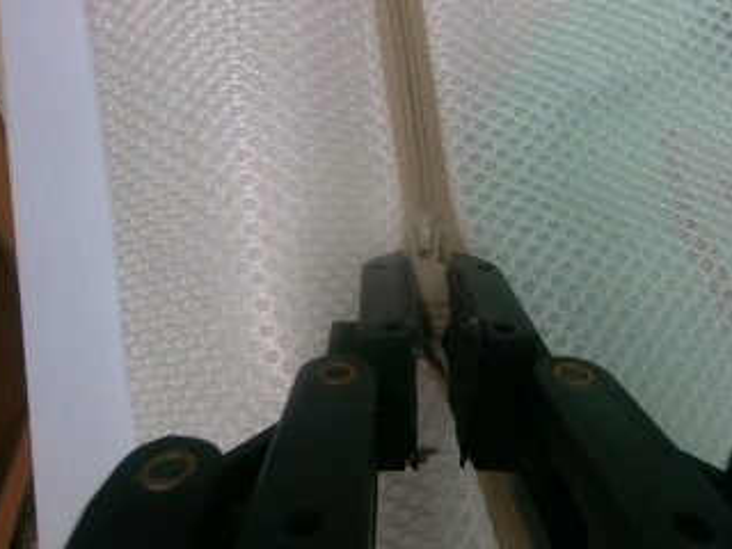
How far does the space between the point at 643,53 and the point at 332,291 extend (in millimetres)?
111

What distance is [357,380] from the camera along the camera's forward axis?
0.229 ft

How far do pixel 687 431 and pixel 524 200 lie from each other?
73mm

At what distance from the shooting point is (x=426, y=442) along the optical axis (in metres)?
0.10

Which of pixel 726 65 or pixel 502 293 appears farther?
pixel 726 65

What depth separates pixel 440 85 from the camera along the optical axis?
0.12 meters

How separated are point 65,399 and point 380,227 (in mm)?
87

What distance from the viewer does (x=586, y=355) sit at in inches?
4.89

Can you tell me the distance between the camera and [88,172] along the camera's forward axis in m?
0.13

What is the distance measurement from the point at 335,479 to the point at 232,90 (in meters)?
0.11

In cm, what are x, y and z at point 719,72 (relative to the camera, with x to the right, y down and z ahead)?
(10.0, -5.8, 13.8)

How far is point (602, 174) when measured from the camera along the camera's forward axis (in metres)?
0.13

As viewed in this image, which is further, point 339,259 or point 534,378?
point 339,259

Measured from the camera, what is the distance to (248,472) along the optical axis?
6.4 centimetres

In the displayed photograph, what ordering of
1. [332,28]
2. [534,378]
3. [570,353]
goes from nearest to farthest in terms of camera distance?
[534,378] < [570,353] < [332,28]

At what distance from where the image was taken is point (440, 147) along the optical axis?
0.12 m

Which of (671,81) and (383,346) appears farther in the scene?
(671,81)

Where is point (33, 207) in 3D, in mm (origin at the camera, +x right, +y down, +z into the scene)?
(-85, -17, 127)

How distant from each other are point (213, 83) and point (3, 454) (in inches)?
6.14

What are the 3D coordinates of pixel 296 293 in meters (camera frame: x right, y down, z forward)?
(-0.018, 0.005, 0.127)

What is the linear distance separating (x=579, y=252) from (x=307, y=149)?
0.08 metres

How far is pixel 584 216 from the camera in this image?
132mm

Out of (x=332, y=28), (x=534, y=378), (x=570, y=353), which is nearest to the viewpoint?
(x=534, y=378)
